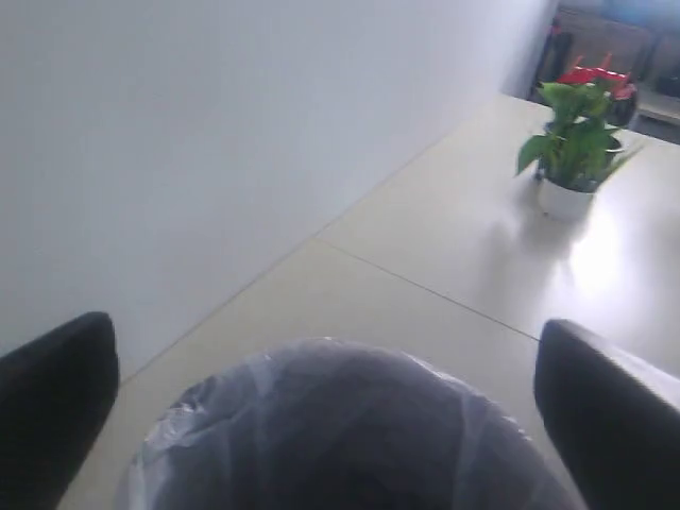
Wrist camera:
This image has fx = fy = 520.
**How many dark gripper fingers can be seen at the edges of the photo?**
Two gripper fingers

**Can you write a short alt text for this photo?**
A robot gripper is held over a bin with a plastic liner, with green leafy plants on a pale tiled floor beyond.

**how far the spot at pixel (575, 150) from pixel (333, 437)
(in cm) Round it. Leave out the unit.**
60

**Guess how far pixel (368, 387) is from the lens. (in cm) Round it. Leave out the unit.**
41

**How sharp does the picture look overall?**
The picture is rather soft and hazy, without much fine detail.

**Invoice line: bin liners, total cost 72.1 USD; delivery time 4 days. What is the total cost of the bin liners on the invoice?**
The total cost of the bin liners is 72.1 USD.

